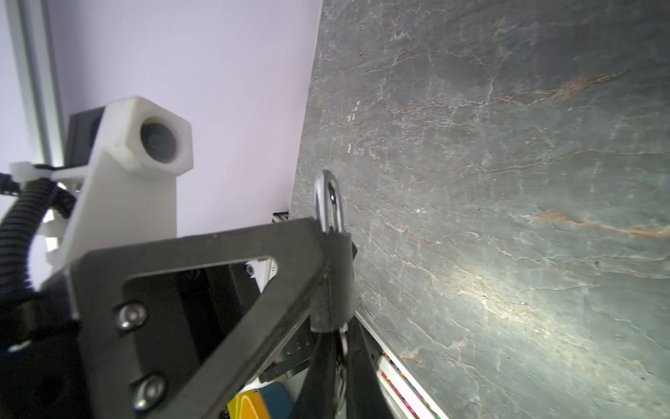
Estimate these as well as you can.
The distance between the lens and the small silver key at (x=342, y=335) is 3.3 in.
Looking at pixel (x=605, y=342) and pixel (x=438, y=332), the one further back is pixel (x=438, y=332).
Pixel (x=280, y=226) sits 2.9 in from the camera.
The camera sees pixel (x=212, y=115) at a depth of 17.8 in.
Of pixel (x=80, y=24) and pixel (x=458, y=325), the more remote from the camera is pixel (x=80, y=24).
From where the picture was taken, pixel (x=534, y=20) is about 8.2 in away.
